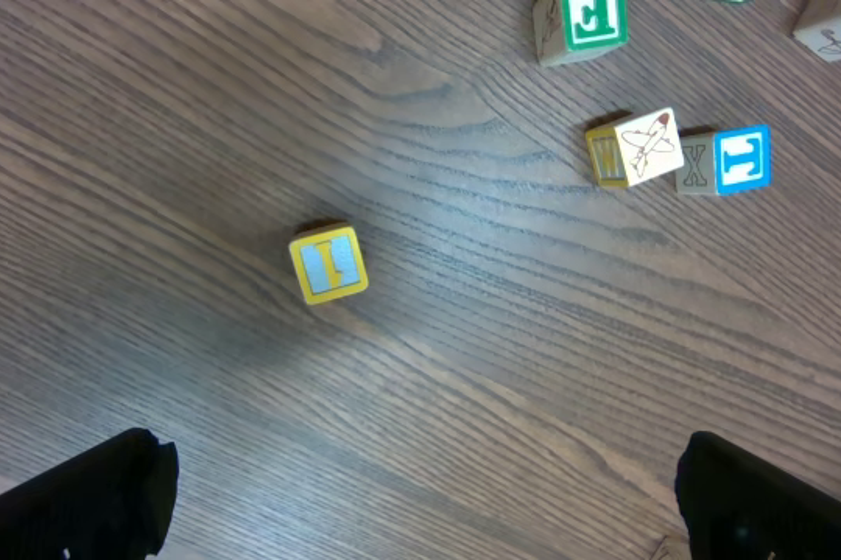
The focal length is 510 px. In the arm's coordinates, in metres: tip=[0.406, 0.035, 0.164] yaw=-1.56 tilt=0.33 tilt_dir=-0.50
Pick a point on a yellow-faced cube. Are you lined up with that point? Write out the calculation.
Yellow-faced cube: pixel (324, 251)
Spot straight below the gripper: (353, 292)
Gap right in the picture: about -0.014 m
Gap up in the picture: about 0.025 m
Picture right, in the arm's axes = (cos(yaw), sin(yaw)) = (cos(-1.56), sin(-1.56)) = (0.011, -1.000)
Picture up, in the arm's axes = (-sin(yaw), cos(yaw)) = (1.000, 0.011)
Move = gap right * picture right + gap up * picture up = -0.014 * (0.011, -1.000) + 0.025 * (1.000, 0.011) = (0.025, 0.014) m
New position = tip + move = (0.406, 0.035) + (0.025, 0.014) = (0.431, 0.049) m
Distance to move = sqrt(0.025^2 + 0.014^2) = 0.029 m
Lined up (within 0.02 m)? 0.029 >= 0.02, so no
